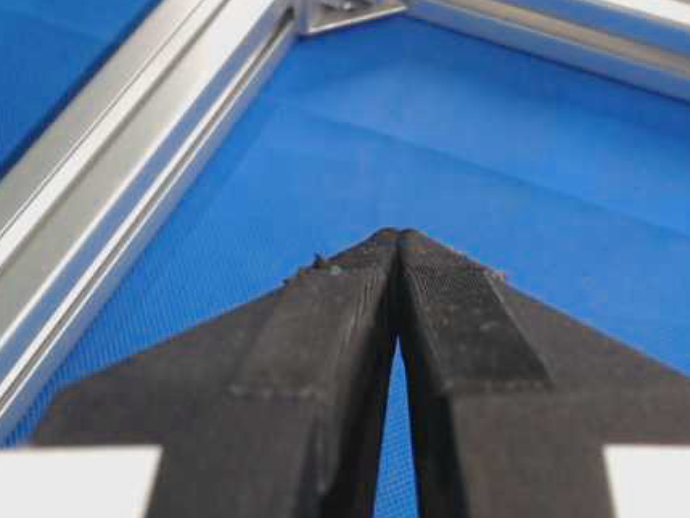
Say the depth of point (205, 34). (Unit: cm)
28.8

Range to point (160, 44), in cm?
28.2

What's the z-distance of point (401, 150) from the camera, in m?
0.293

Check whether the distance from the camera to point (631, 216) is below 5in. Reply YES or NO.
NO

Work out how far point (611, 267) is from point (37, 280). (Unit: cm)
14.4

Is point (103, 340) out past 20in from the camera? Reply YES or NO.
NO

